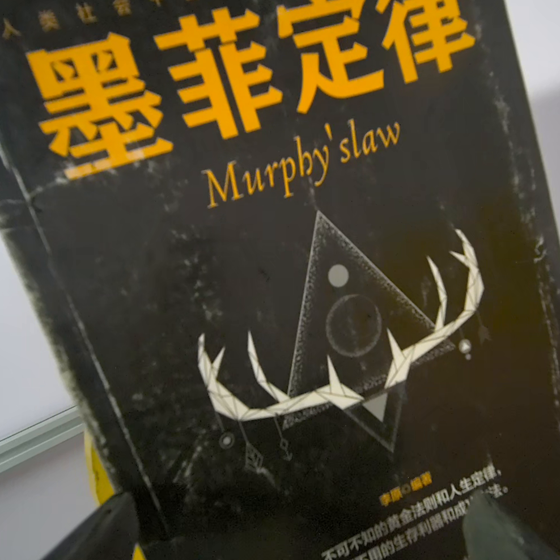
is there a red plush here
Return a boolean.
False

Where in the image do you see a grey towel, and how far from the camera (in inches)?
No grey towel in this image

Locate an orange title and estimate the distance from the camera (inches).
(223, 75), 3.8 in

